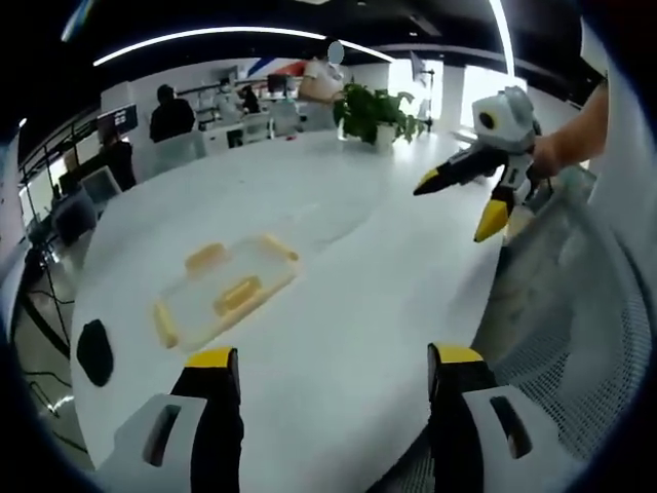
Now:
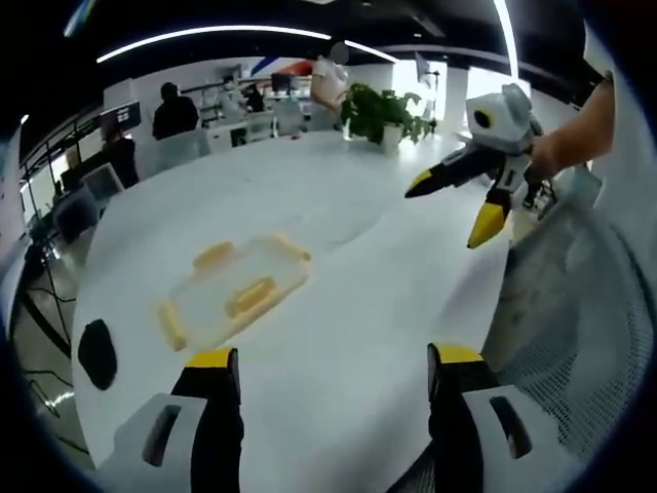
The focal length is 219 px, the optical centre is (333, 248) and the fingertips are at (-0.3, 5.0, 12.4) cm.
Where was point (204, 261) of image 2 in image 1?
[196, 262]
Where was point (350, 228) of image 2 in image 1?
[340, 227]
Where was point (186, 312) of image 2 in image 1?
[178, 311]
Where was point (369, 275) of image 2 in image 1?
[356, 274]
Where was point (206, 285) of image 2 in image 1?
[197, 285]
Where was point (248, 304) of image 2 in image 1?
[236, 302]
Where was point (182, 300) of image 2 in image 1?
[173, 300]
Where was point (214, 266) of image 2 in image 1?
[204, 267]
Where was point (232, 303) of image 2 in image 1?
[220, 302]
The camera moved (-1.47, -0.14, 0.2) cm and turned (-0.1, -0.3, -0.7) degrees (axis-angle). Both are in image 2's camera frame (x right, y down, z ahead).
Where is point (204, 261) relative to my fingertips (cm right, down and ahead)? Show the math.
In image 1: (196, 262)
Lens distortion: too large to triangulate
Estimated depth ≈ 24.0 cm
Right of the camera ≈ -16.2 cm
Down from the camera ≈ 1.7 cm
Offset = (right, down, depth) − fingertips = (-16.2, 1.7, 24.0) − (-0.3, 5.0, 12.4) = (-15.9, -3.3, 11.6) cm
Is that point where the fingertips would close? no
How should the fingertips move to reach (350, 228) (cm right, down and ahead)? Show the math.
In image 1: (340, 227)
Lens distortion: small
Without the rotation = (340, 227) rotated by (0.1, 0.3, 0.7) degrees = (341, 227)
Shift in x = 341 − 350 = -9 px, too small to triangulate
Estimated depth ≈ 35.0 cm
Right of the camera = (x − centre x) × depth ÷ focal length = (350 − 333) × 35.0 ÷ 219 = 2.7 cm
Down from the camera = (y − centre y) × depth ÷ focal length = (228 − 248) × 35.0 ÷ 219 = -3.2 cm
Offset = (right, down, depth) − fingertips = (2.7, -3.2, 35.0) − (-0.3, 5.0, 12.4) = (3.0, -8.2, 22.6) cm
Is that point where the fingertips would close? no
